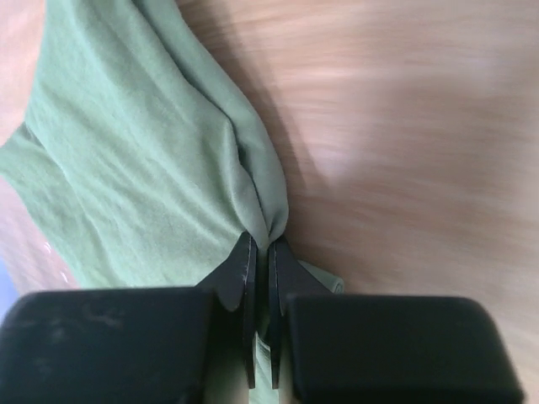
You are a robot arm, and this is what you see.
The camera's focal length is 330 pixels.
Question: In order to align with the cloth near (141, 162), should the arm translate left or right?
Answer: Left, that's it.

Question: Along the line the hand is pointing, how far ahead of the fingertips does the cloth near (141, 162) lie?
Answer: I'd say 4.3 centimetres.

